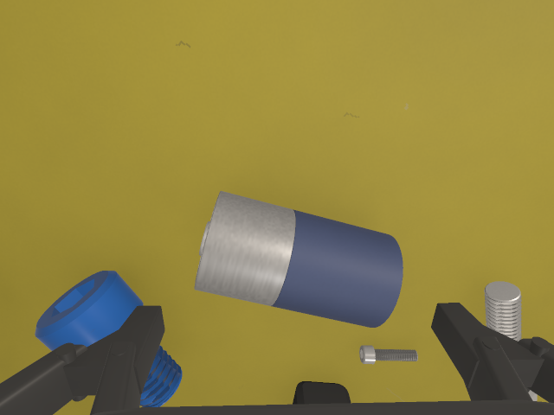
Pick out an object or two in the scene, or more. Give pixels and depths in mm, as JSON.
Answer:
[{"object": "battery", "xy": [299, 262], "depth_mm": 97}, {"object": "bolt", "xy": [373, 354], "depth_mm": 146}]

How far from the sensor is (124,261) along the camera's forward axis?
0.131 meters

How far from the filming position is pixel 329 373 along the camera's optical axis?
160mm

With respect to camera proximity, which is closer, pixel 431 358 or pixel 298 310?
pixel 298 310

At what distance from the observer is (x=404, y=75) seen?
0.107m

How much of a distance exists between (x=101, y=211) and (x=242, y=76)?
0.232 ft

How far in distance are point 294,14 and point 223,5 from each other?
21 millimetres

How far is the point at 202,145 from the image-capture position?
4.49 inches

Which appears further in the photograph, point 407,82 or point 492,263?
point 492,263

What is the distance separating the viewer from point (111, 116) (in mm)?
109

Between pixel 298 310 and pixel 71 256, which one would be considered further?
pixel 71 256

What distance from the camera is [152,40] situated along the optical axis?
0.101 m

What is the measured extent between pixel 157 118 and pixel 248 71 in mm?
33

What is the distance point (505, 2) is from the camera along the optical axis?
0.099 meters

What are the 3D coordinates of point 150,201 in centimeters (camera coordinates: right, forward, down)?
(-4.6, 12.2, -0.2)

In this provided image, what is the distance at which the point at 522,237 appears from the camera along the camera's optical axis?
0.434 ft

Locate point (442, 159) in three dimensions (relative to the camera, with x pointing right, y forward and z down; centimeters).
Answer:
(5.9, 11.8, -1.7)

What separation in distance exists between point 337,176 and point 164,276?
7.9 centimetres
